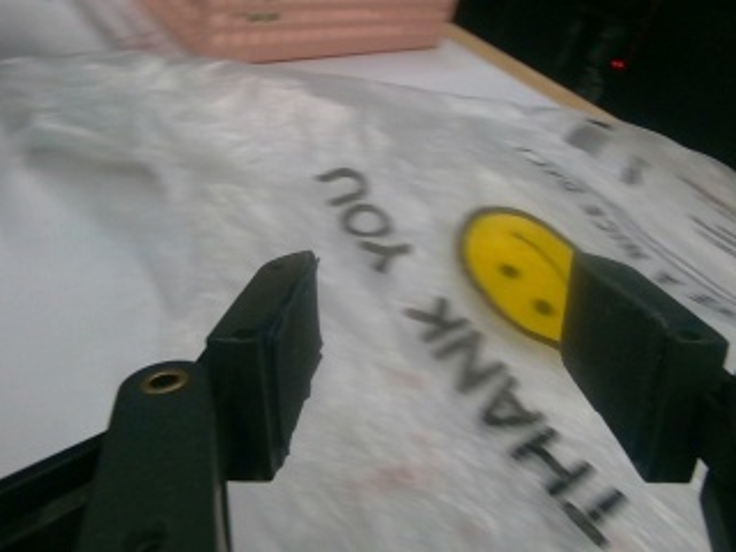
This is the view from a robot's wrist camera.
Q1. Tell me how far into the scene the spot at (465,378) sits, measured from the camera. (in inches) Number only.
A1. 8.8

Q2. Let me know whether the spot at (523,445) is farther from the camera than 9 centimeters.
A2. yep

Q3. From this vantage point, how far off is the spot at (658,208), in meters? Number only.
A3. 0.327

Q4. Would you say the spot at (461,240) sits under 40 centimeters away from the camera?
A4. yep

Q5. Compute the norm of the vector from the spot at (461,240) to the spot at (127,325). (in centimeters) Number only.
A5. 17.7

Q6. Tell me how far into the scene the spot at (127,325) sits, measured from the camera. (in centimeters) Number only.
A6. 21.7

